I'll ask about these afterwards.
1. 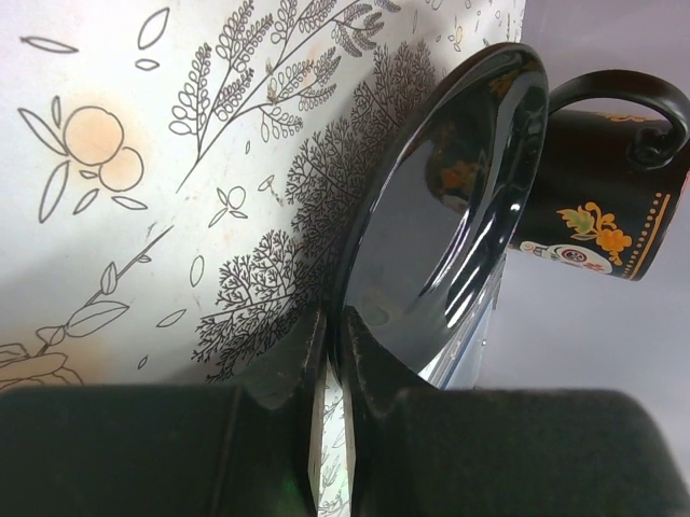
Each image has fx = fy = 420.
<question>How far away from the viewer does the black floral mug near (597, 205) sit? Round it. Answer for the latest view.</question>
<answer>Approximately 25 centimetres.</answer>
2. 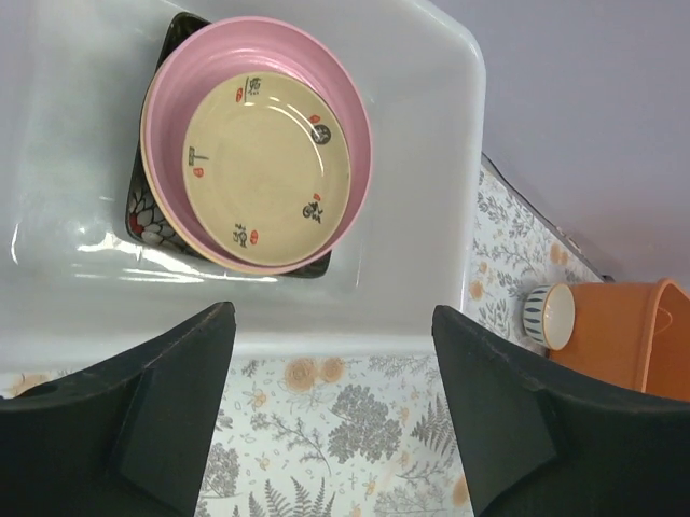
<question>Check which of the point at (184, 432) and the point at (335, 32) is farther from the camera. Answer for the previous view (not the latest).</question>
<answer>The point at (335, 32).</answer>
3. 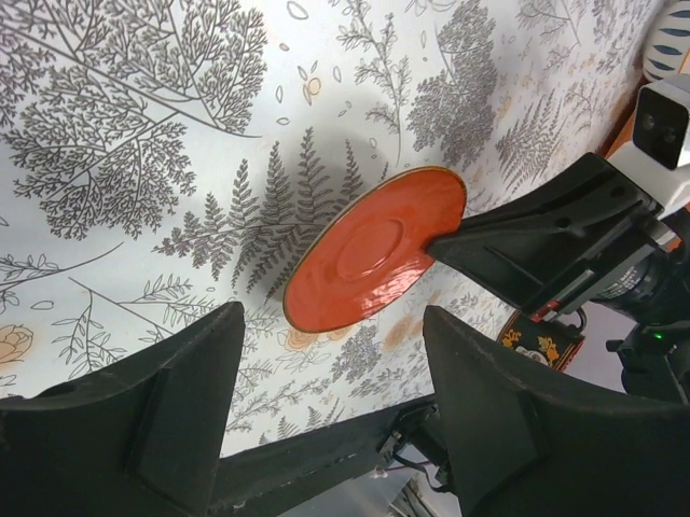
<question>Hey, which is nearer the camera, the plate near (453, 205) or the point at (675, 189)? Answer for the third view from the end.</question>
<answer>The plate near (453, 205).</answer>
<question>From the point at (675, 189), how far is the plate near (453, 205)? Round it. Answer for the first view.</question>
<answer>Approximately 14 centimetres.</answer>
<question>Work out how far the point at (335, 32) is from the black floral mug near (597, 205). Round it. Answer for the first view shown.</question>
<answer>Approximately 21 centimetres.</answer>
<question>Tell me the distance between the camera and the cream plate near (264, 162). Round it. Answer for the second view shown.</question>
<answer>Approximately 35 centimetres.</answer>
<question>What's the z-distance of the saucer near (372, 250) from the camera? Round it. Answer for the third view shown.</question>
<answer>Approximately 24 centimetres.</answer>
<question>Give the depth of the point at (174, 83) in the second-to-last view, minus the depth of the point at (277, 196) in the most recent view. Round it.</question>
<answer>9 centimetres.</answer>
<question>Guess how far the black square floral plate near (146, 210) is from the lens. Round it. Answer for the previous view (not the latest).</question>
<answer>Approximately 33 centimetres.</answer>
